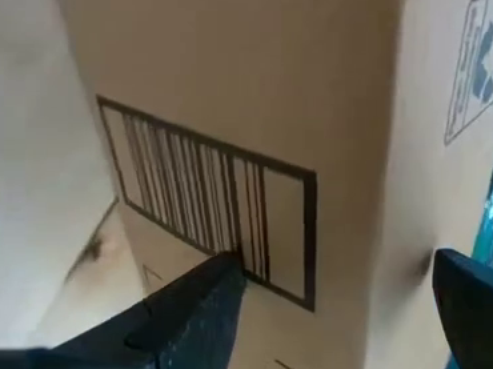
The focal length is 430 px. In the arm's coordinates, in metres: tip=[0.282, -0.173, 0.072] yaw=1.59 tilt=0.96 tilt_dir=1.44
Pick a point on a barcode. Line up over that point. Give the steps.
Barcode: at (209, 207)
Where the gripper would land: (324, 265)
Offset right in the picture ≈ -0.015 m
Offset up in the picture ≈ 0.016 m
Picture right, in the arm's axes = (cos(yaw), sin(yaw)) = (cos(1.59), sin(1.59)) = (-0.019, 1.000)
Picture up, in the arm's axes = (-sin(yaw), cos(yaw)) = (-1.000, -0.019)
Move = offset right * picture right + offset up * picture up = -0.015 * (-0.019, 1.000) + 0.016 * (-1.000, -0.019) = (-0.016, -0.015) m
New position = tip + move = (0.282, -0.173) + (-0.016, -0.015) = (0.266, -0.188) m
Distance to move = sqrt((-0.016)^2 + (-0.015)^2) = 0.022 m
Lined up before moving (within 0.02 m)? 0.022 >= 0.02, so no
